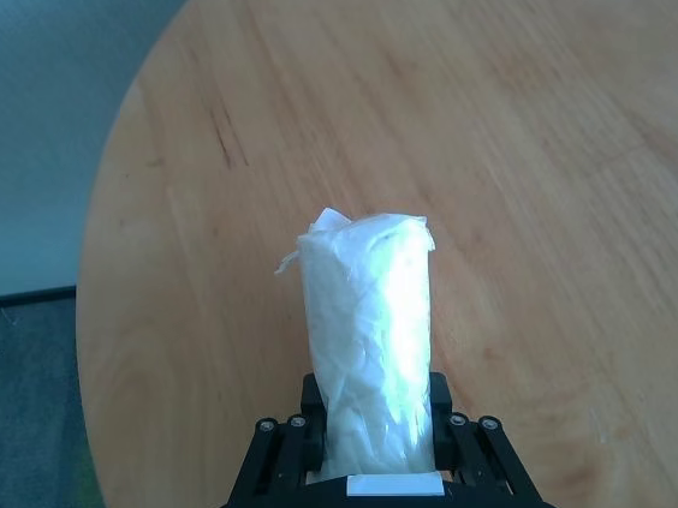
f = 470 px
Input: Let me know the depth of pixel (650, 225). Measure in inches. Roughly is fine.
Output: 8 in
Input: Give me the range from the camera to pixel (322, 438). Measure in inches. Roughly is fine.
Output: 6 in
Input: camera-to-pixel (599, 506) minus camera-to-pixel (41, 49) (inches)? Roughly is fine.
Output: -12 in
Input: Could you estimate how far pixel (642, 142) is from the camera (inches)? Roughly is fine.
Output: 9 in
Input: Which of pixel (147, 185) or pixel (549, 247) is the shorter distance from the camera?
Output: pixel (549, 247)
